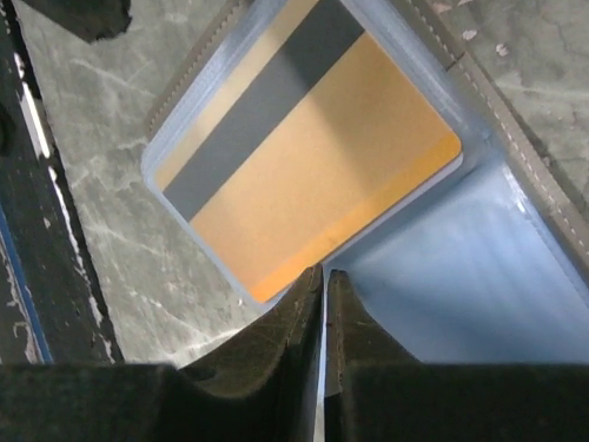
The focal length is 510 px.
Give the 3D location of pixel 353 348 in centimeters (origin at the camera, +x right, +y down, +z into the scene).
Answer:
(1.0, 2.1, 8.6)

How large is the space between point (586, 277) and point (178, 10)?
152mm

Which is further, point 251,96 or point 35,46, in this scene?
point 35,46

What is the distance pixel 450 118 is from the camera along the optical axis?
11.4 centimetres

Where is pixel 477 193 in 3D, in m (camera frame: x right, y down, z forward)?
(0.044, -0.006, 0.118)

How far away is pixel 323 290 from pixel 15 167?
0.681 feet

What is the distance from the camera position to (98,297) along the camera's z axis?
0.829 ft

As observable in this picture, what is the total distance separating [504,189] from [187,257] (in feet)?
0.43

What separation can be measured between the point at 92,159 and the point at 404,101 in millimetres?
159

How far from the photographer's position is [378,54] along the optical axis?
11.6 centimetres

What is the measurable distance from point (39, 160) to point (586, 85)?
0.24 meters

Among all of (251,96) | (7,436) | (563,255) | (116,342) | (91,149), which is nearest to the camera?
(7,436)

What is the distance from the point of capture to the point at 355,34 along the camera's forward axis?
11.7 centimetres

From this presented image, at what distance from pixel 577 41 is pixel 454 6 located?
0.100 feet

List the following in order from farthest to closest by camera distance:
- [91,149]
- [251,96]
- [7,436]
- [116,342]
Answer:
1. [116,342]
2. [91,149]
3. [251,96]
4. [7,436]

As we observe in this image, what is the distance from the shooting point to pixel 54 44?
0.744 feet

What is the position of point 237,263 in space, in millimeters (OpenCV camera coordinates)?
(-18, 13, 164)

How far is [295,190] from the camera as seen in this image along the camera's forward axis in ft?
0.47

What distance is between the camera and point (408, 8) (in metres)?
0.12

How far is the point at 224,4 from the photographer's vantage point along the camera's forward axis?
0.17 meters

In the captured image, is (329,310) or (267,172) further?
(267,172)

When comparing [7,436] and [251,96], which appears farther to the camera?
[251,96]

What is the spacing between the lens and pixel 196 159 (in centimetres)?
15.6
